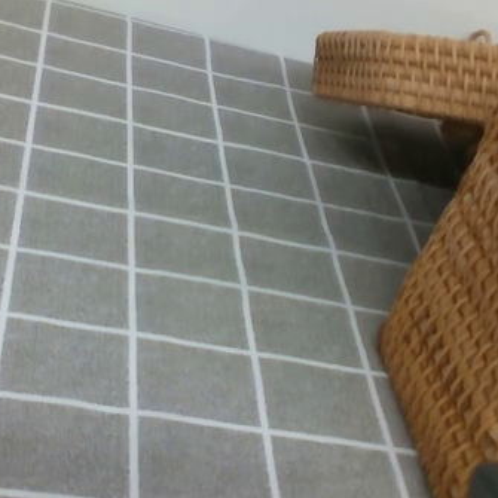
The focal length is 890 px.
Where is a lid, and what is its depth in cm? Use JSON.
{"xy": [428, 69], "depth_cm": 53.2}
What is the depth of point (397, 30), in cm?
72.0
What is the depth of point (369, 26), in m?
0.717
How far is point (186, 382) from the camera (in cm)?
41.8
